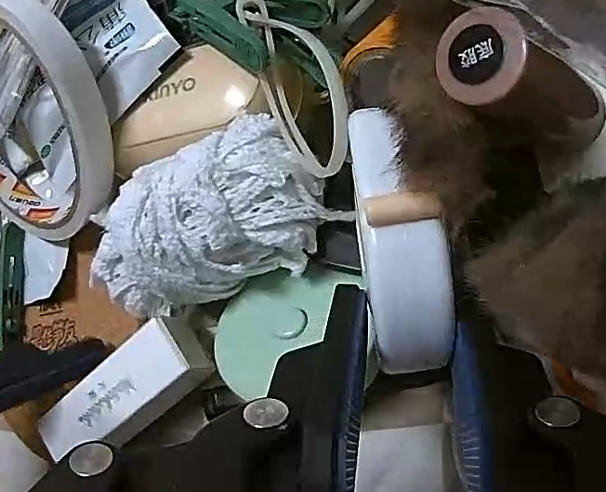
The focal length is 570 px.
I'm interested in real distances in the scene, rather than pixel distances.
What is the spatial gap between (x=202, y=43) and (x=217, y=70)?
1.2 cm

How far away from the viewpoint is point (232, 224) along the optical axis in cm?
13.8

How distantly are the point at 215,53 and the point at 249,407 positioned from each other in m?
0.11

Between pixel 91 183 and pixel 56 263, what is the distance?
0.158ft

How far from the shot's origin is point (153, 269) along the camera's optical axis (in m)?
0.15

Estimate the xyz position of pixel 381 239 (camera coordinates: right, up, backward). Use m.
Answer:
(0.014, 0.001, -0.102)

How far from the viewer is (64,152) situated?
6.85 inches

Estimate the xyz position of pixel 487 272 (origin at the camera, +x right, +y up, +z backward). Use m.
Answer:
(0.031, -0.005, -0.095)

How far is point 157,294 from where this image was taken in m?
0.16

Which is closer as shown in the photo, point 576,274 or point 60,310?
point 576,274

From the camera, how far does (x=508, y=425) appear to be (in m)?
0.08

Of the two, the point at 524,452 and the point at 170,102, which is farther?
the point at 170,102

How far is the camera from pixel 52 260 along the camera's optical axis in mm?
198

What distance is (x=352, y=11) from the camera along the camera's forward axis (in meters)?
0.14

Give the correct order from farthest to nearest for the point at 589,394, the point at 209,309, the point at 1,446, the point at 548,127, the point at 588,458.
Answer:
the point at 1,446 → the point at 209,309 → the point at 589,394 → the point at 548,127 → the point at 588,458

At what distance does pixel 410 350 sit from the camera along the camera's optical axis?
10.7 centimetres

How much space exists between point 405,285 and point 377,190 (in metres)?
0.02
